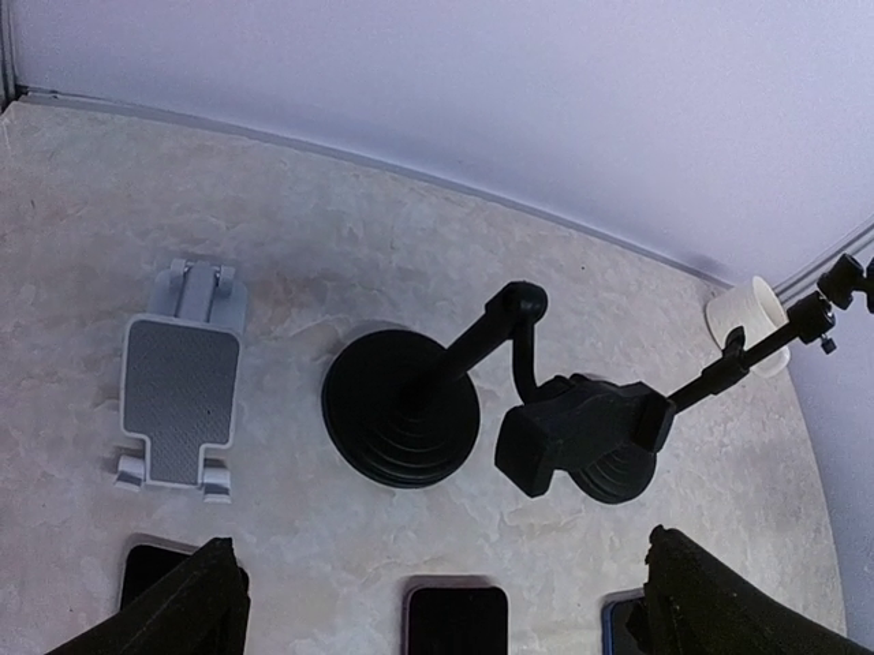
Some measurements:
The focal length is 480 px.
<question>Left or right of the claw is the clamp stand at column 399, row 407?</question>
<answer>Should be left.</answer>
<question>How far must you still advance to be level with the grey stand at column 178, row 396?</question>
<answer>5.0 inches along the approach axis.</answer>
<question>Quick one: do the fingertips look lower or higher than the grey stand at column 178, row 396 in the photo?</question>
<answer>In the photo, the fingertips appear lower than the grey stand at column 178, row 396.</answer>
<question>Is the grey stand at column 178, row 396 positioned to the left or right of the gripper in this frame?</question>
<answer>The grey stand at column 178, row 396? left.</answer>
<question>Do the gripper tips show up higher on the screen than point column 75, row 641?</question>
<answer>Yes.</answer>
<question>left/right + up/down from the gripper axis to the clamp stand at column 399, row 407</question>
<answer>Go 1.0 inches to the left and 3.8 inches down.</answer>
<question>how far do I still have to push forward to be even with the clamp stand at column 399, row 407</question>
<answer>Approximately 7.7 inches.</answer>
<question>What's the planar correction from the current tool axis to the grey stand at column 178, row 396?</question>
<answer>In the gripper's own frame, pointing the fingers straight at the grey stand at column 178, row 396 calls for a shift of 5.4 inches to the left and 1.8 inches down.</answer>
